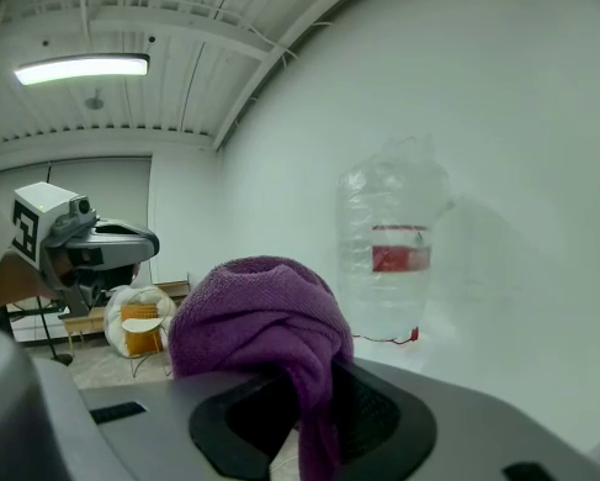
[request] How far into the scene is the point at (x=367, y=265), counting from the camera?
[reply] Approximately 40.6 cm.
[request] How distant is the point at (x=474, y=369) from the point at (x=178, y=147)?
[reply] Estimated: 401.1 cm.
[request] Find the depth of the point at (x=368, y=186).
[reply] Somewhere near 42.7 cm.
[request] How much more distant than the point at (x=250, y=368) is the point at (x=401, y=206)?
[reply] by 30.5 cm
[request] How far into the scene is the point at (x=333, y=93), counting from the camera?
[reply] 100.6 cm.
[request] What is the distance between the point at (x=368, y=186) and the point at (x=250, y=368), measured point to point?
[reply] Best guess: 44.1 cm.
